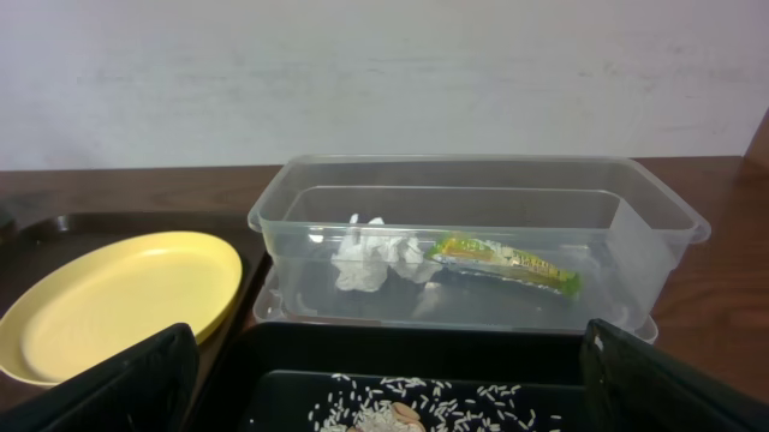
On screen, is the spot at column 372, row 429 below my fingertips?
yes
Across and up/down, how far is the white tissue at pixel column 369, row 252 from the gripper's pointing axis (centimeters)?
left by 1.0 cm; down by 7.3 cm
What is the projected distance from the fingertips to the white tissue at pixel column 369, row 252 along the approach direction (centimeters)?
approximately 17.6 cm
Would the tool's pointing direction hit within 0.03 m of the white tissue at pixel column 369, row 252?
no
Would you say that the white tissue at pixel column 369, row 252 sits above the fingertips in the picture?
yes
